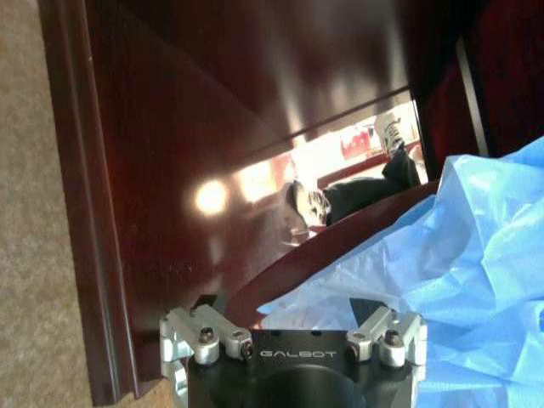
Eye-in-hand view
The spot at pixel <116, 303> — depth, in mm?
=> 329 mm, roughly.
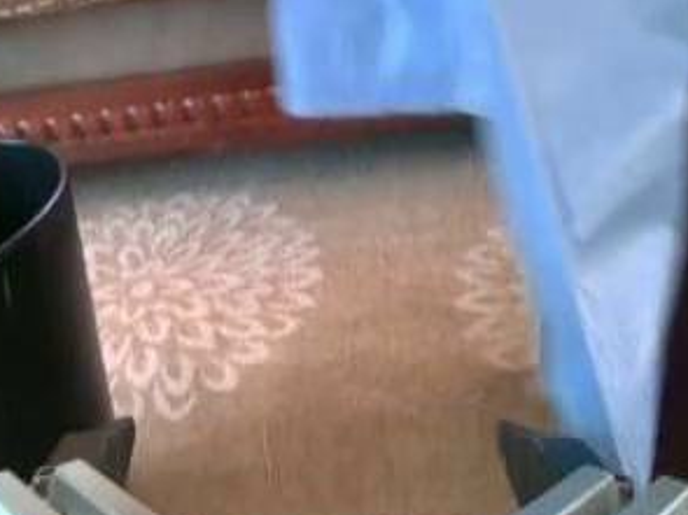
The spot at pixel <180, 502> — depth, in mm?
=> 653 mm, roughly.
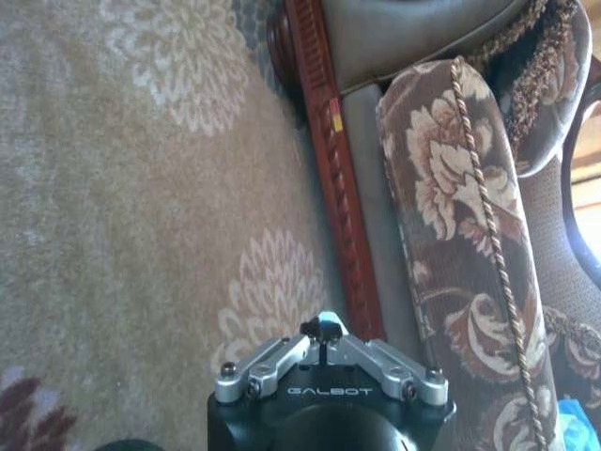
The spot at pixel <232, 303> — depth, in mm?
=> 550 mm, roughly.
